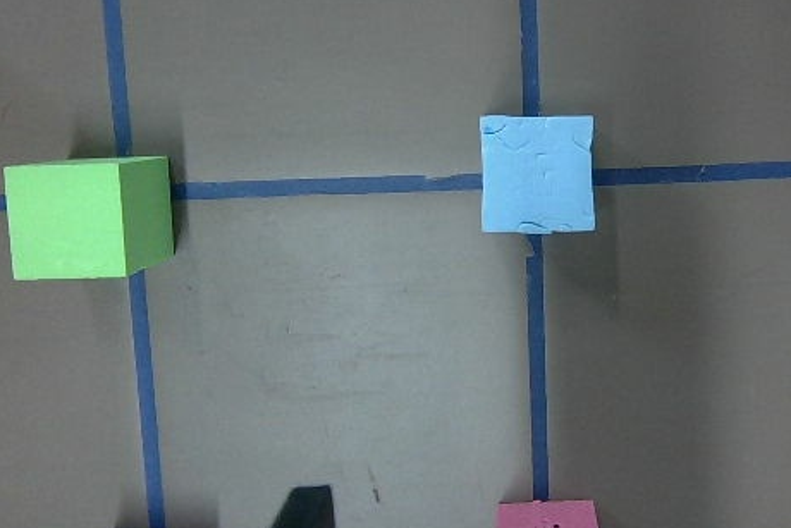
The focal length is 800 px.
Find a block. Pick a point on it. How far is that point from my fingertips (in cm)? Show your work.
Where the fingertips would meet: pixel (571, 498), depth ≈ 16.0 cm
Block: pixel (86, 217), depth ≈ 40.6 cm
Forward = object depth - fingertip depth = 40.6 - 16.0 = 24.6 cm
Right of the fingertips ≈ -22.9 cm
Down from the fingertips ≈ -5.4 cm
Straight-line distance = √(forward² + right² + down²) = √(24.6² + (-22.9)² + (-5.4)²) = 34.0 cm
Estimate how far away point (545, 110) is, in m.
0.466
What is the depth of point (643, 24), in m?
0.461
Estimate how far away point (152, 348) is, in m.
0.480
